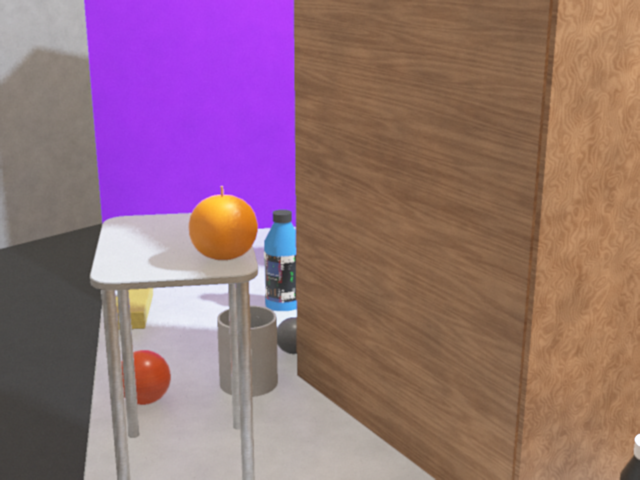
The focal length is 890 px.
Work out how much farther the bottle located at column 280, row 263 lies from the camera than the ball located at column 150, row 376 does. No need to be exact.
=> Approx. 0.3 m.
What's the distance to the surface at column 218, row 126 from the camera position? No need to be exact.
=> Approx. 1.7 m.
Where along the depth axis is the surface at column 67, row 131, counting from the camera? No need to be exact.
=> Approx. 4.4 m.
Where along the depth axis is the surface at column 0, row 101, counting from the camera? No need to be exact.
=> Approx. 4.1 m.
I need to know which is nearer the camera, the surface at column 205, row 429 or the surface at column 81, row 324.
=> The surface at column 205, row 429.
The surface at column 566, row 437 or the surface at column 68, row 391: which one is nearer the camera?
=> The surface at column 566, row 437.
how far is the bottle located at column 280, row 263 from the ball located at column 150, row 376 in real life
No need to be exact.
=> Approx. 0.3 m.
